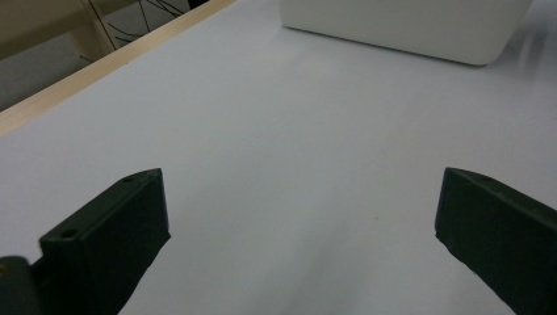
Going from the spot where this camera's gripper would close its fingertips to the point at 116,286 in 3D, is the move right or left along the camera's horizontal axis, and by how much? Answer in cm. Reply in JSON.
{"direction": "left", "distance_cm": 4.8}

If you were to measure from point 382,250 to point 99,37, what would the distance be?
177.5 cm

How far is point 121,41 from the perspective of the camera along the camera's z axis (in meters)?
1.804

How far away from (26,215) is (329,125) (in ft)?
0.839

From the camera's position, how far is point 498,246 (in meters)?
0.073

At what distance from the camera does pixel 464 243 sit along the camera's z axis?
84 mm

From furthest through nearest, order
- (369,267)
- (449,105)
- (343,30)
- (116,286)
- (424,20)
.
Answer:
(343,30), (424,20), (449,105), (369,267), (116,286)

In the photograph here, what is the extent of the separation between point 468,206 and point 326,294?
0.366ft

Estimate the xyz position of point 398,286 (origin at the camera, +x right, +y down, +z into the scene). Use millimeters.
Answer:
(71, 76, 167)

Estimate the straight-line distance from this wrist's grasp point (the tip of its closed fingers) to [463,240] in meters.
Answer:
0.057

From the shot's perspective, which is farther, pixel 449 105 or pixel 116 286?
pixel 449 105

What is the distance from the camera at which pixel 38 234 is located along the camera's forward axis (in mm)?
207

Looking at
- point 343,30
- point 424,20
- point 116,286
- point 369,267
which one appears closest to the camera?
point 116,286

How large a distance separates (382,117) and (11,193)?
0.326 m

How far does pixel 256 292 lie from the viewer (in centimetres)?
17.1

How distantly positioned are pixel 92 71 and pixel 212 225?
13.32 inches

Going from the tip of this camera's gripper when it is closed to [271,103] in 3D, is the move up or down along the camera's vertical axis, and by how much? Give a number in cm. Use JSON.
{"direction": "up", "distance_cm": 6.4}

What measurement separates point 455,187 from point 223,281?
0.143 m

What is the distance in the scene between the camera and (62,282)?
58 millimetres

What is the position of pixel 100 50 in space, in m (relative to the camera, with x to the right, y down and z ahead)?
(-0.984, -0.593, 1.562)

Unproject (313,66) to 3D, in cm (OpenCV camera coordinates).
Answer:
(4.1, -10.7, 33.4)

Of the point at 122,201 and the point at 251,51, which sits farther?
the point at 251,51

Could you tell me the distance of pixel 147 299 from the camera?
0.564 feet

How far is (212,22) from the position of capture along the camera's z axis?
44.0cm

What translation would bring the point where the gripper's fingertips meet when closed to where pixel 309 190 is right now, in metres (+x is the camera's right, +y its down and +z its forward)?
(0.014, 0.018, 0.104)

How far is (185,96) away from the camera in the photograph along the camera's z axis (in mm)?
313

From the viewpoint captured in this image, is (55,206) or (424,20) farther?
(424,20)
